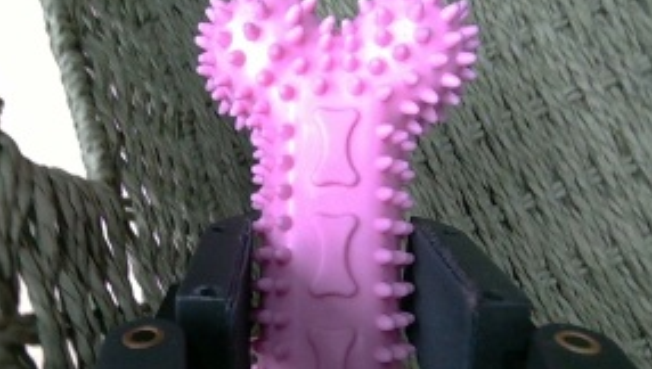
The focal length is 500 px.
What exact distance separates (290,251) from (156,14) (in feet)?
0.51

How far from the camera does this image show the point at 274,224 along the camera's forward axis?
0.08m

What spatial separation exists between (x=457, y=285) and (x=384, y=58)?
0.04 metres

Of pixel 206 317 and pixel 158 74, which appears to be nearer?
pixel 206 317

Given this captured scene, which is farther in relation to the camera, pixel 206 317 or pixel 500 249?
pixel 500 249

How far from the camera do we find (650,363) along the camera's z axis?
6.02 inches

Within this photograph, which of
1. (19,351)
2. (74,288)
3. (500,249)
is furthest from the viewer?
(500,249)

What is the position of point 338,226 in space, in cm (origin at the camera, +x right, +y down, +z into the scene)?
(0.2, 0.7, 7.7)

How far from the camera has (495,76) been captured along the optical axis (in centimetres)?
17.1

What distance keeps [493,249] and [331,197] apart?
0.339 ft

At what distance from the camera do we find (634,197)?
159 mm

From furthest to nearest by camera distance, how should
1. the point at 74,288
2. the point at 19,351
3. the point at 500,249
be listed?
1. the point at 500,249
2. the point at 74,288
3. the point at 19,351

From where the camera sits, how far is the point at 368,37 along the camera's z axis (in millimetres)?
82

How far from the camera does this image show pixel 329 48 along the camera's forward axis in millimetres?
81

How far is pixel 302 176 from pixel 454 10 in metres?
0.04

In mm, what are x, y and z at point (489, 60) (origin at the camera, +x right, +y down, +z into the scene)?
(53, -41, 172)

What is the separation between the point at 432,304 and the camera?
80 mm

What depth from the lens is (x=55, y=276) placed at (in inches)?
3.39

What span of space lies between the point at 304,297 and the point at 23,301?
47 millimetres

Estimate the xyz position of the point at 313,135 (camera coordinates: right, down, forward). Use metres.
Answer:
(-0.002, -0.008, 0.079)

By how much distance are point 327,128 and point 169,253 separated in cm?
7.0

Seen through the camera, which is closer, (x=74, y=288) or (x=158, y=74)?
(x=74, y=288)

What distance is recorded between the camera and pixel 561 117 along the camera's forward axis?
0.542ft
